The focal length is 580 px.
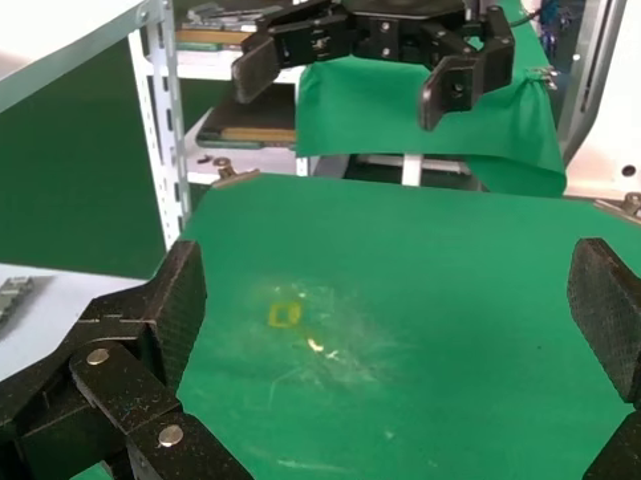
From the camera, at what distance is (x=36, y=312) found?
65.1cm

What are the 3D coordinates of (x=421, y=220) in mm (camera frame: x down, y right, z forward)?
(-24, 123, 698)

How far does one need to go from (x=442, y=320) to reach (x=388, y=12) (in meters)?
0.34

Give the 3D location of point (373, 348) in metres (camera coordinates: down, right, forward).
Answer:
(0.099, 0.049, 0.535)

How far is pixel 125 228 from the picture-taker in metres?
1.88

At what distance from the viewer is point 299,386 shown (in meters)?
0.50

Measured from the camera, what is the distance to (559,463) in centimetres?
44.5

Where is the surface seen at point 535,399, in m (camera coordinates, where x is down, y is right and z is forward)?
(0.137, 0.185, 0.492)

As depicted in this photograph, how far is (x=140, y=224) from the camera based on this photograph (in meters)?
1.90

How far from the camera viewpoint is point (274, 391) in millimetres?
492

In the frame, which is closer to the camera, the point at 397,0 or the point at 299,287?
the point at 397,0

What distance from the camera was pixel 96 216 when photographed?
1.93m

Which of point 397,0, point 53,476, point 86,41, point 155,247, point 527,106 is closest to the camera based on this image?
point 53,476

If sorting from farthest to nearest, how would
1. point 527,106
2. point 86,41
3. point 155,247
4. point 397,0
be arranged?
point 155,247, point 527,106, point 86,41, point 397,0

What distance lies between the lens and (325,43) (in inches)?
12.76

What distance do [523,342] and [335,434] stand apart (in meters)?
0.21

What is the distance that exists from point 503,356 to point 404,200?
26.3cm

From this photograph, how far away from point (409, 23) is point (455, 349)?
32.3cm

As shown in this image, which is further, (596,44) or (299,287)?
(596,44)

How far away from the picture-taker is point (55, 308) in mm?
658

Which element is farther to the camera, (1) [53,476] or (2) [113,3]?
(2) [113,3]

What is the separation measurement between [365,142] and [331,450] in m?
0.87

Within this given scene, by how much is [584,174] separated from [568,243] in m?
1.09
